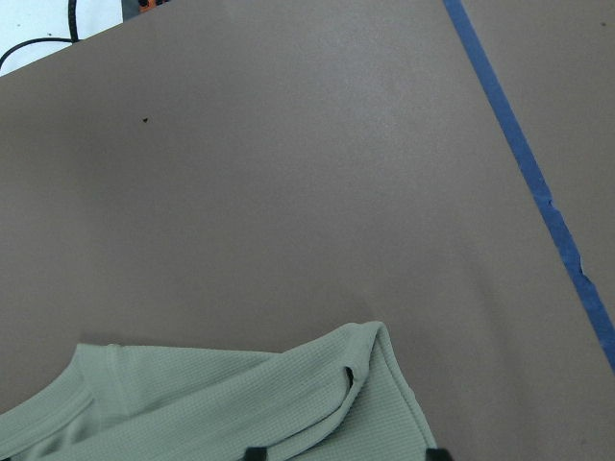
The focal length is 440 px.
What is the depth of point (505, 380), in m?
0.244
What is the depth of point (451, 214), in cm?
26.3
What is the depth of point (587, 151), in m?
0.258
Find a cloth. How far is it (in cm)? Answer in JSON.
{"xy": [332, 398], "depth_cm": 25.1}
